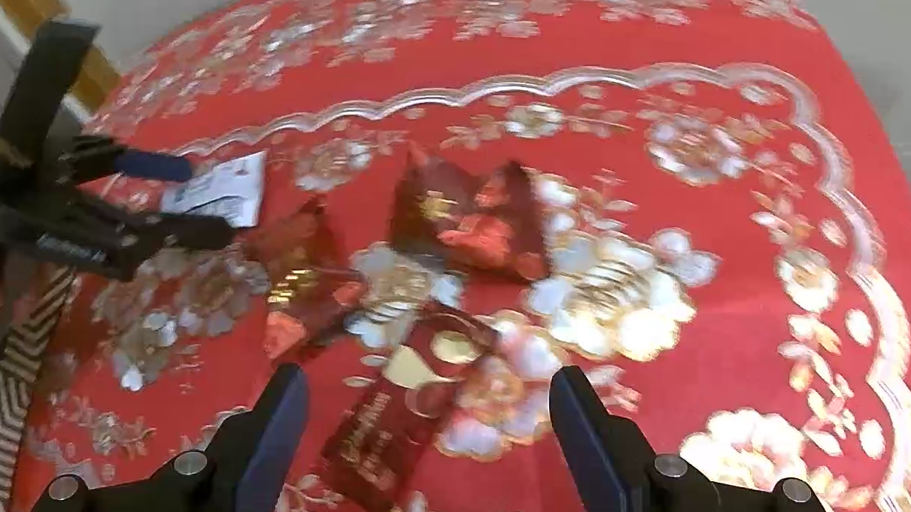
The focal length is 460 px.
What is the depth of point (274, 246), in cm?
20.3
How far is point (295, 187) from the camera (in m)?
0.266
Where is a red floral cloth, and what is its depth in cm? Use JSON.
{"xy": [748, 302], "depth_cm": 14.7}
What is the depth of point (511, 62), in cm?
26.5
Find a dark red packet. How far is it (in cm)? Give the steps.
Pixel: (372, 455)
Opposite edges: (372, 384), (440, 426)
Size in the image = sqrt((440 - 372)^2 + (426 - 384)^2) = 80 px
Physical size: about 3.0 cm
Distance = focal length * physical size / size in the image = 460 * 3.0 / 80 = 17.2 cm
